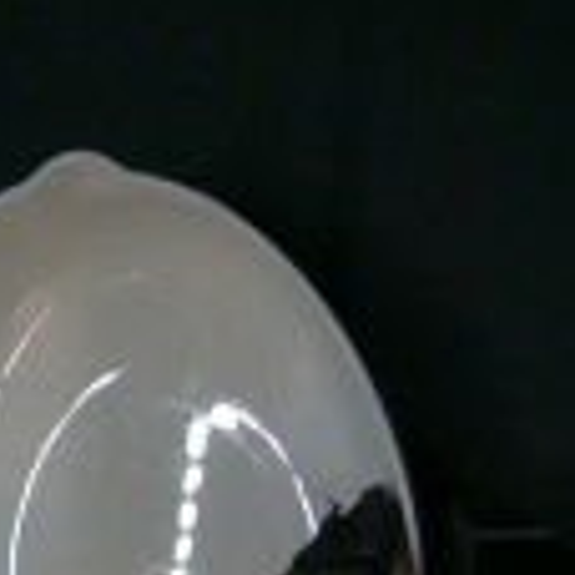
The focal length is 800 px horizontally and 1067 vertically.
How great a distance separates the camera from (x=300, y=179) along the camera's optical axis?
17.0 centimetres

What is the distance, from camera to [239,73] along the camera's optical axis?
0.588 feet

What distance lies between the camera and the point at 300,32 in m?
0.176

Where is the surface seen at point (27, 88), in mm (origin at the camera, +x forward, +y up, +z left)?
(192, 33, 58)

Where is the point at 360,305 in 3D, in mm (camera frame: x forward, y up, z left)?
(164, -3, -15)

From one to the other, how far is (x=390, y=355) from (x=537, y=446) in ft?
0.107

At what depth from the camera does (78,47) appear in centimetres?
19.0

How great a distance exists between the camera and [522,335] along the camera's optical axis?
0.510 ft

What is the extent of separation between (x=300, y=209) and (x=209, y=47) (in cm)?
3.5

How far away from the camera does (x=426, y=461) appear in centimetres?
15.7

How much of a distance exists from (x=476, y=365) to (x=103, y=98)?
94 mm

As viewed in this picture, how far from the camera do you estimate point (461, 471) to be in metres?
0.155

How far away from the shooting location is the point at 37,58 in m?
0.193

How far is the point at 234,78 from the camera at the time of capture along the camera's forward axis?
0.179 meters

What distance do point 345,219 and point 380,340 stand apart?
20 mm

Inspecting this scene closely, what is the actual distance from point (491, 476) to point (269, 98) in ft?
0.251

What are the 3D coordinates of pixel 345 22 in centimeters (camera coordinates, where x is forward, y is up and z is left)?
(17.2, 4.1, -1.3)
